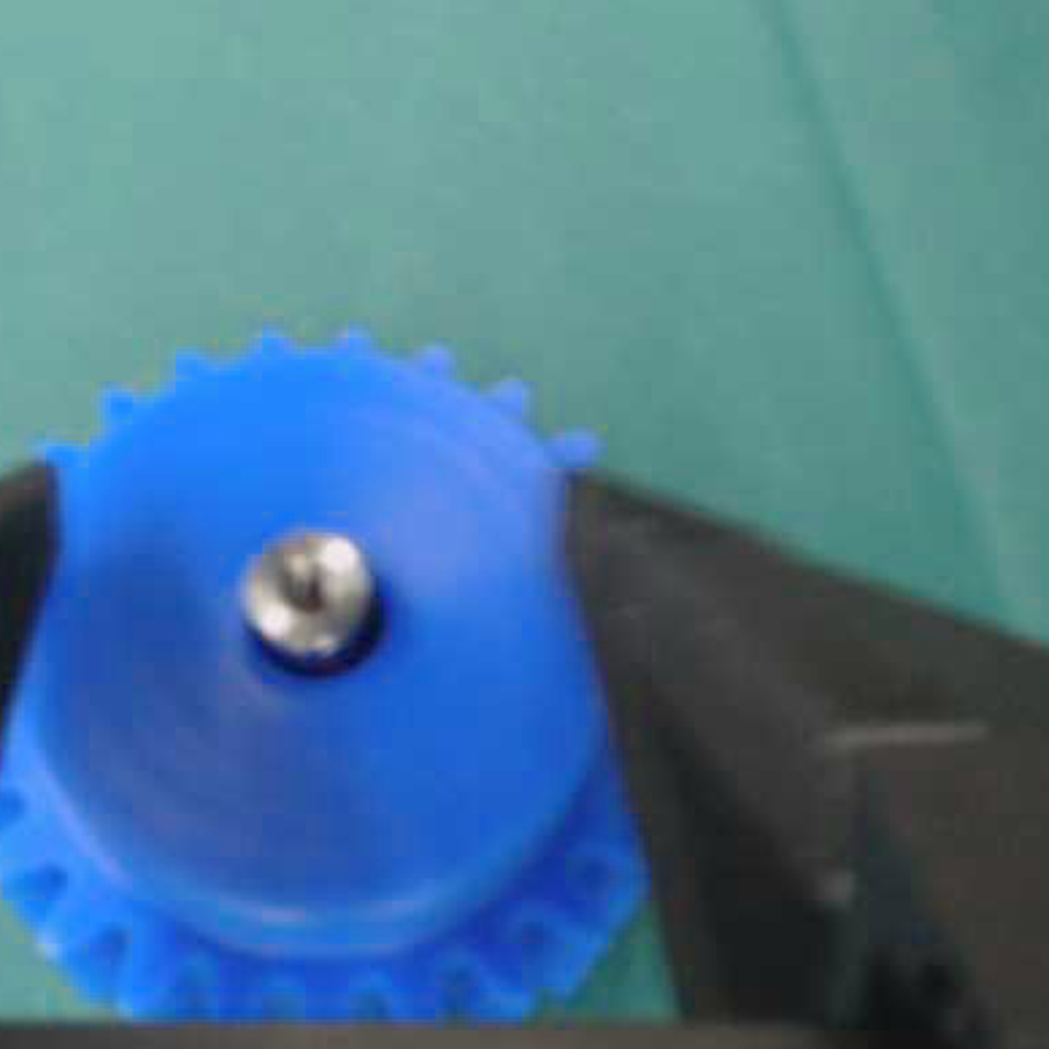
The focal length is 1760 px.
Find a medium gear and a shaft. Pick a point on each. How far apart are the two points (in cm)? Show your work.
Medium gear: at (312, 709), depth: about 16.5 cm
Shaft: at (306, 590), depth: about 16.6 cm
Offset in the image plane: about 1.1 cm
Depth offset = 16.6 - 16.5 = 0.1 cm
Straight-line distance = sqrt(offset in the image plane^2 + depth offset^2) = sqrt(1.1^2 + 0.1^2) = 1.1 cm
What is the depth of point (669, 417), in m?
0.226
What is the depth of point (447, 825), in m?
0.160
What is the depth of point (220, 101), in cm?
25.0
